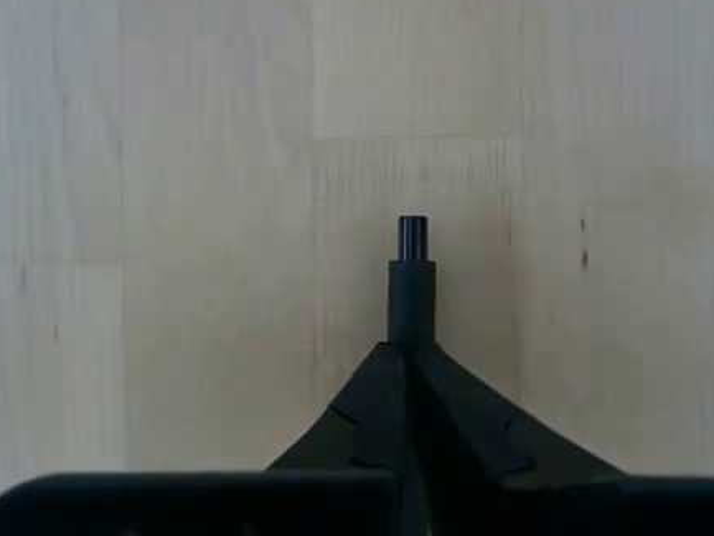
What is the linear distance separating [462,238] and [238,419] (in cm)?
6.5

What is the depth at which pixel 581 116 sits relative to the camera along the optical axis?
0.377ft

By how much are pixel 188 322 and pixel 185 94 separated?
0.173 ft

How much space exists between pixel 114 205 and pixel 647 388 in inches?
4.98

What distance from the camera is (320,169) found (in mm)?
121

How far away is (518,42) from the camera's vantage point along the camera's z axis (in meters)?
0.116

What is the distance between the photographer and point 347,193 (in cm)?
12.0

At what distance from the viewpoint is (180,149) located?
12.4cm

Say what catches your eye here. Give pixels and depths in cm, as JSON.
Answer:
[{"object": "slim black pen", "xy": [413, 277], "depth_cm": 11.0}]

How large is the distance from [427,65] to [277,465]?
92 millimetres

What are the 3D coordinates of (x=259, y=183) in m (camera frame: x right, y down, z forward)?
(-0.022, -0.019, 0.122)

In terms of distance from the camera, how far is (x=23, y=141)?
128mm

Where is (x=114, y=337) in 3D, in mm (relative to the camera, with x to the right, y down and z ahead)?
(-57, 16, 125)

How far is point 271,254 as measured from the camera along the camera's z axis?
0.399ft

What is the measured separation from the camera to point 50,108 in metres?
0.127
